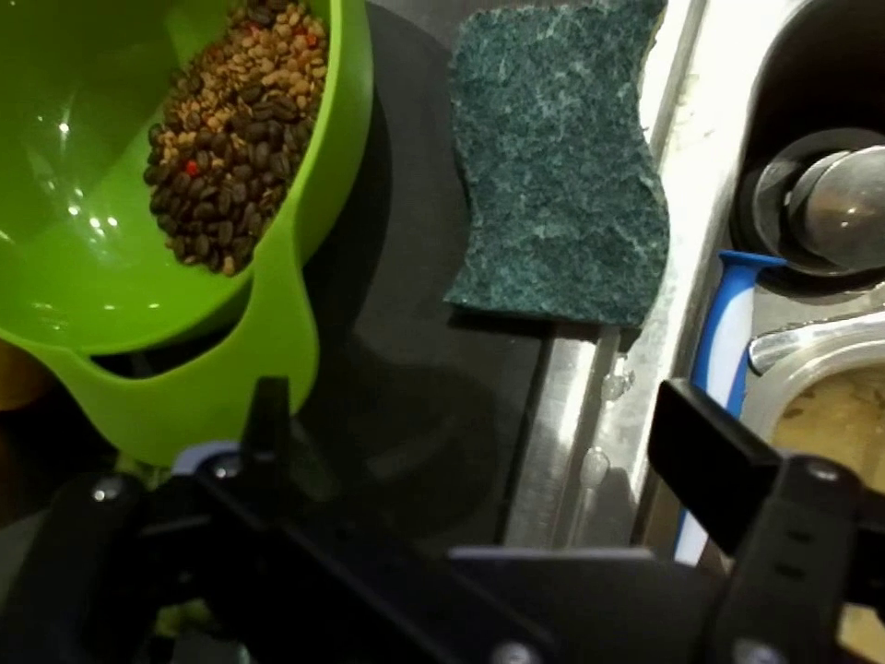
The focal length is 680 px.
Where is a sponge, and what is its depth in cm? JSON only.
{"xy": [566, 247], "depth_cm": 22.7}
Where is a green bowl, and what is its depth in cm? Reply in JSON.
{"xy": [26, 86], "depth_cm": 28.5}
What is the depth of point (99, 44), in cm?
29.2
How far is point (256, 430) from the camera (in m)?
0.130
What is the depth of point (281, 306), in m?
0.194
